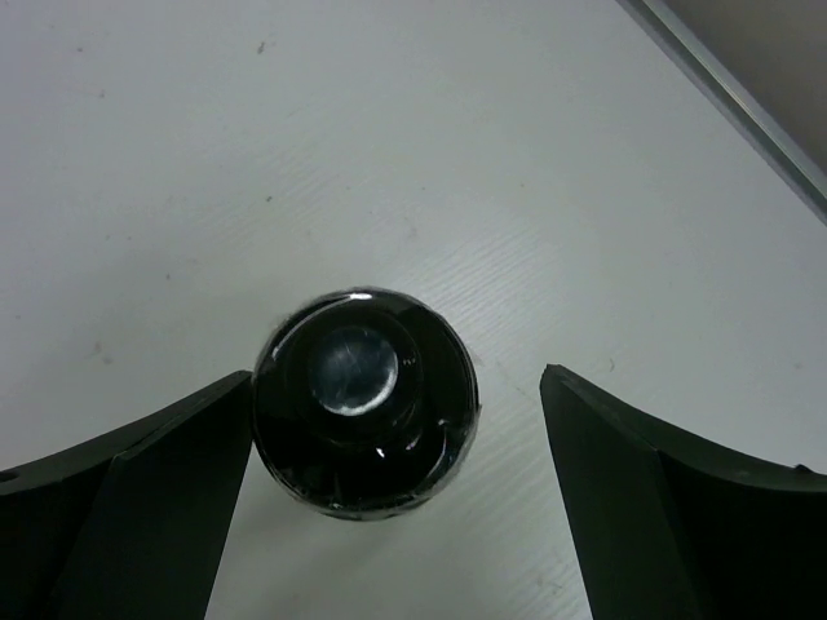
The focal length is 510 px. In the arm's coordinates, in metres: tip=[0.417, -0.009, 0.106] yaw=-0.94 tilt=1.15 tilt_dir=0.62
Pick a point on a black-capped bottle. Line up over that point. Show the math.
Black-capped bottle: at (365, 403)
Spot straight below the gripper: (398, 380)
Offset right in the image ≈ -0.004 m
Offset up in the image ≈ -0.013 m
Image right, in the arm's axes = (cos(yaw), sin(yaw)) = (cos(-0.94), sin(-0.94)) = (0.590, -0.808)
Image up, in the arm's axes = (-sin(yaw), cos(yaw)) = (0.808, 0.590)
Move = offset right × image right + offset up × image up = -0.004 × (0.590, -0.808) + (-0.013) × (0.808, 0.590) = (-0.013, -0.004) m
Target = tip + move = (0.417, -0.009) + (-0.013, -0.004) = (0.404, -0.013) m
Distance to move = √((-0.013)² + (-0.004)²) = 0.014 m
Lined up before the move (within 0.02 m)? 0.014 < 0.02, so yes
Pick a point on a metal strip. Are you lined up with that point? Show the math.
Metal strip: at (737, 97)
Spot straight below the gripper: (398, 380)
Offset right in the image ≈ 0.190 m
Offset up in the image ≈ 0.173 m
Image right, in the arm's axes = (cos(yaw), sin(yaw)) = (cos(-0.94), sin(-0.94)) = (0.590, -0.808)
Image up, in the arm's axes = (-sin(yaw), cos(yaw)) = (0.808, 0.590)
Move = offset right × image right + offset up × image up = 0.190 × (0.590, -0.808) + 0.173 × (0.808, 0.590) = (0.252, -0.051) m
Target = tip + move = (0.417, -0.009) + (0.252, -0.051) = (0.669, -0.060) m
Distance to move = √(0.252² + (-0.051)²) = 0.257 m
Lined up (within 0.02 m)? 0.257 ≥ 0.02, so no
